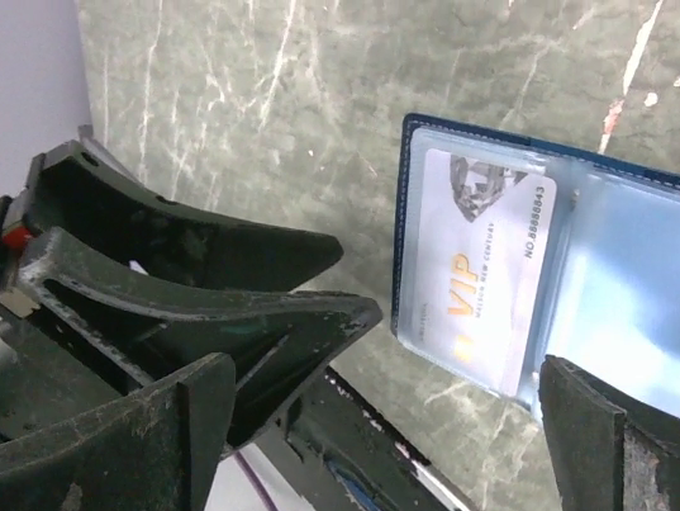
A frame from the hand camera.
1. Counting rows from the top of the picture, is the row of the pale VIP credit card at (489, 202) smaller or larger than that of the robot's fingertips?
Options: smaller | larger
smaller
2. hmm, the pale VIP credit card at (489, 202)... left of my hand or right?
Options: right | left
right
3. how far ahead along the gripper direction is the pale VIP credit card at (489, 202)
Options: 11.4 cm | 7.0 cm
7.0 cm
